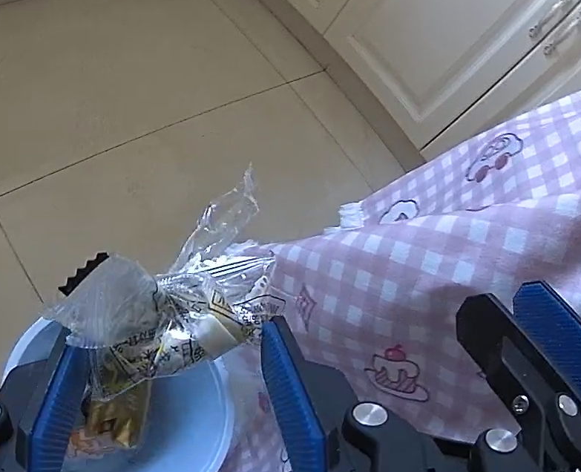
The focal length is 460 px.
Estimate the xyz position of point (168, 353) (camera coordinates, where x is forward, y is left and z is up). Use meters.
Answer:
(0.102, 0.027, -0.028)

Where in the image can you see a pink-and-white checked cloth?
[507,204]

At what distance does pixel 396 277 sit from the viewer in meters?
0.28

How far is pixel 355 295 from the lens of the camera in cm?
30.4

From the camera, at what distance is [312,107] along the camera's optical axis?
3.824 ft

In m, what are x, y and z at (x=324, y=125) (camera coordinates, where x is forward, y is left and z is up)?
(1.156, -0.094, 0.278)

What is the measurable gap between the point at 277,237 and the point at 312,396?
2.808 ft

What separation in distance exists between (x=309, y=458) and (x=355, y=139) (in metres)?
1.17

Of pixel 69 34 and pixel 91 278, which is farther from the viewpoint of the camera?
pixel 69 34

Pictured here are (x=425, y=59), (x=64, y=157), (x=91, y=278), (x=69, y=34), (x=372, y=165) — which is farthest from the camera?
(x=372, y=165)

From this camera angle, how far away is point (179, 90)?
96.6cm

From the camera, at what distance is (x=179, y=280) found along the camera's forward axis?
0.371 feet

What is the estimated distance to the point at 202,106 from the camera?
982mm

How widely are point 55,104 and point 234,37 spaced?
54.2 centimetres

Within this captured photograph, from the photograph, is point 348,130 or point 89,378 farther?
point 348,130

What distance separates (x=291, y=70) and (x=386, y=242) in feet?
3.30

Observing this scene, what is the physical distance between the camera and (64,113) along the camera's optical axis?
2.614ft

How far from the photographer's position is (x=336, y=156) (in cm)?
113.2
